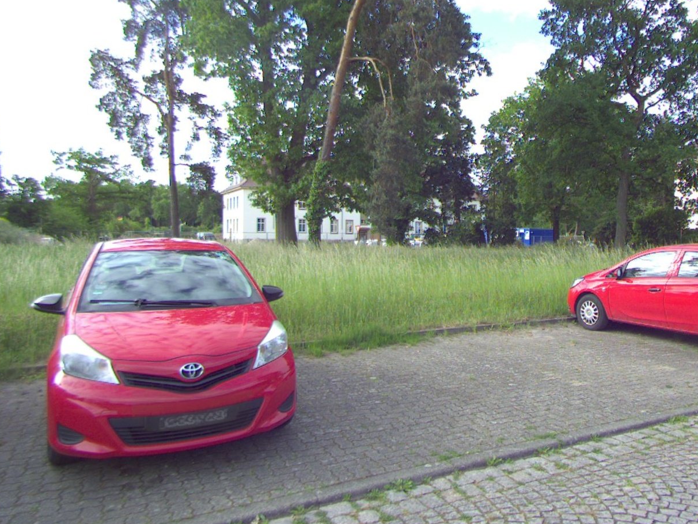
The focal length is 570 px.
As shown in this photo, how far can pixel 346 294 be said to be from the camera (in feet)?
30.1

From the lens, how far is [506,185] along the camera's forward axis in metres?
52.7

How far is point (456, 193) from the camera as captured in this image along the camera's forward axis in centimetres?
5421

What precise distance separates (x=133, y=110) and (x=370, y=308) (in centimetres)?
4152

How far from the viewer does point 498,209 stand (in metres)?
53.0

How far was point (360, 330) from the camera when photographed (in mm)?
8389

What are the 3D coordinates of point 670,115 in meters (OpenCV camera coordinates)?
(16.67, -7.29, 27.46)

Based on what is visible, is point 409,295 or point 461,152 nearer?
point 409,295

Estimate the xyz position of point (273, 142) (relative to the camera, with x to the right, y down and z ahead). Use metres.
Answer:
(-3.80, -5.90, 29.42)

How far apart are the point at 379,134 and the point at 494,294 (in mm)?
15042

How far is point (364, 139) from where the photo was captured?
86.9 feet

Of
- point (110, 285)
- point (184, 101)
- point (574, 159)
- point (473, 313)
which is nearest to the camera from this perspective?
point (110, 285)

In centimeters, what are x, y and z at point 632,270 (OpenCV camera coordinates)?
(456, 14, 866)

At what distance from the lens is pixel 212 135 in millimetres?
44854

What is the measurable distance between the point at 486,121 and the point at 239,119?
28.6 meters

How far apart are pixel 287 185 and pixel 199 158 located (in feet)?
51.3

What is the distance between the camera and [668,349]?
7522 millimetres

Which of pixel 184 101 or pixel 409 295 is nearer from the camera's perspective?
pixel 409 295

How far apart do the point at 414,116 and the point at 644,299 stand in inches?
706

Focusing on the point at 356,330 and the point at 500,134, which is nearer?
the point at 356,330

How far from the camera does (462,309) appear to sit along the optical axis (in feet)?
31.9

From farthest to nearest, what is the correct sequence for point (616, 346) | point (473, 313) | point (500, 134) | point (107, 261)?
point (500, 134)
point (473, 313)
point (616, 346)
point (107, 261)

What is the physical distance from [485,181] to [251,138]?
29263 millimetres
